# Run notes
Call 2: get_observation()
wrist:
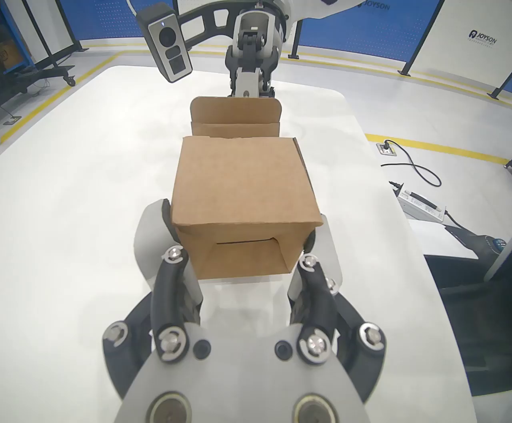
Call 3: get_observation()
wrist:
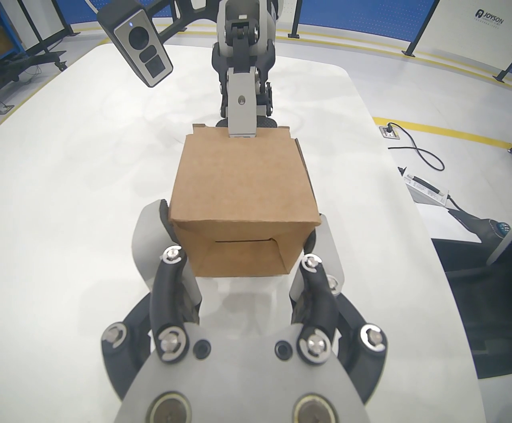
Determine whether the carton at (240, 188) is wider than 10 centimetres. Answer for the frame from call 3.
no
